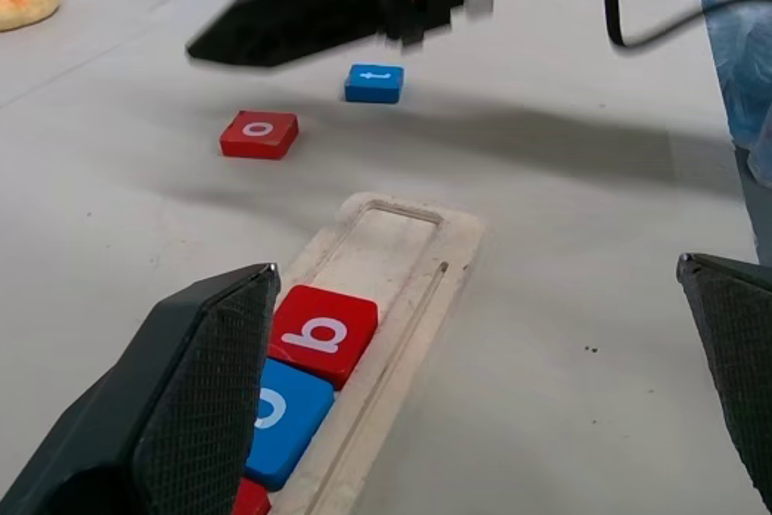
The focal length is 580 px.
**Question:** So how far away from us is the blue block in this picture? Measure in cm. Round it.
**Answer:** approx. 33 centimeters

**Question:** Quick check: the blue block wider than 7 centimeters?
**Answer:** no

